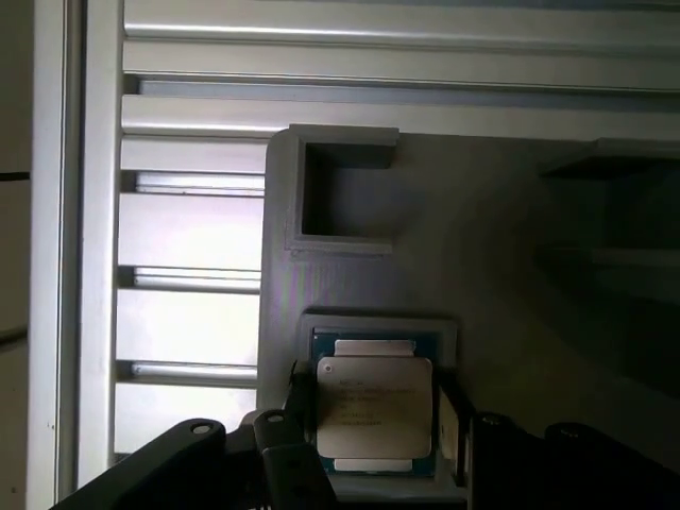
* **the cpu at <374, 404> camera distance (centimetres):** 15.4
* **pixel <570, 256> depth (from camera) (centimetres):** 14.2
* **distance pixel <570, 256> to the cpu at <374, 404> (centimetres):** 8.6
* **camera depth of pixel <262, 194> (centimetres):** 17.3
